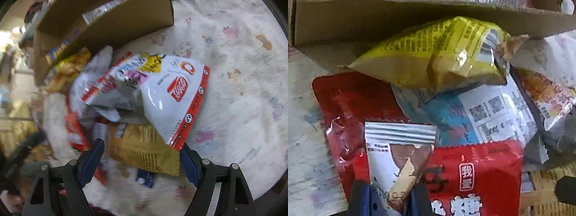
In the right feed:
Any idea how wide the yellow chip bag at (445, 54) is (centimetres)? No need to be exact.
4 centimetres.
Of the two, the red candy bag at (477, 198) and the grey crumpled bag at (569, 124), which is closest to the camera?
The red candy bag.
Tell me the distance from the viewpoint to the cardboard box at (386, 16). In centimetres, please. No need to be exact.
18 centimetres.
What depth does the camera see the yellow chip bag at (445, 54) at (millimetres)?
164 millimetres.
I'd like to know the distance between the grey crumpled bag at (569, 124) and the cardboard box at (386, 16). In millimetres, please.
164 millimetres.
